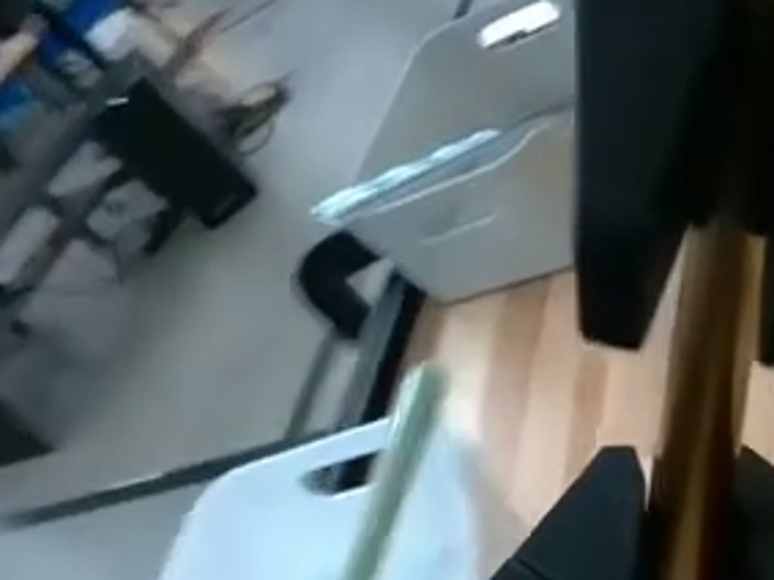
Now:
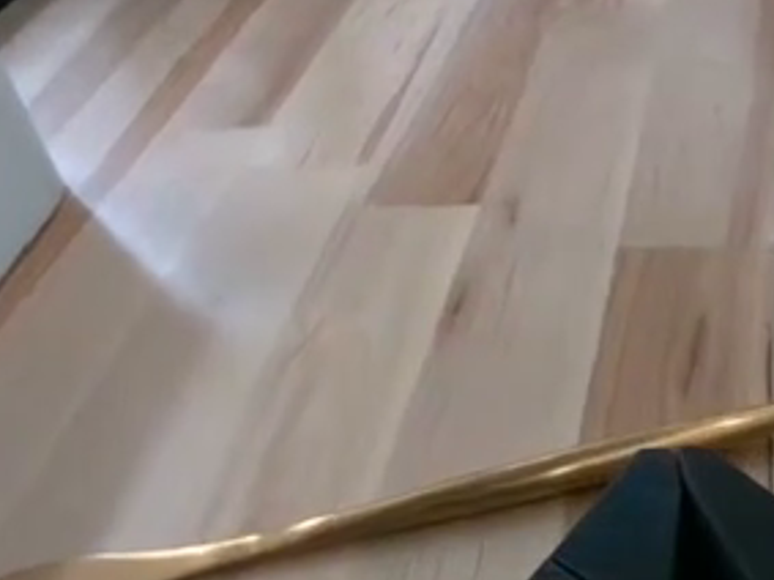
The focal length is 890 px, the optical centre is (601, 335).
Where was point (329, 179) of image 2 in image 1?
hidden
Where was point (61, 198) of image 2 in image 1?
hidden
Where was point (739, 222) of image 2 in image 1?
out of view
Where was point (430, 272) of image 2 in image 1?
out of view
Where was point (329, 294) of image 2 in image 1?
out of view
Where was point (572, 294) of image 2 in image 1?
out of view
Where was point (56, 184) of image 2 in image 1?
hidden
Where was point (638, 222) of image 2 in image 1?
out of view
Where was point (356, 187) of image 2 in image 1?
out of view
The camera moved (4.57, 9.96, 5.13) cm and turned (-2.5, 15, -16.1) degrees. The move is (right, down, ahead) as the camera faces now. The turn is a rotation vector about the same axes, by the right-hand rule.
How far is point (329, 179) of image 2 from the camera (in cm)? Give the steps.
Match in image 1: hidden, so can't triangulate
Estimated depth ≈ 28.6 cm
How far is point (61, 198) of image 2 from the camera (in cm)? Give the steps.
Match in image 1: hidden, so can't triangulate
Estimated depth ≈ 29.7 cm
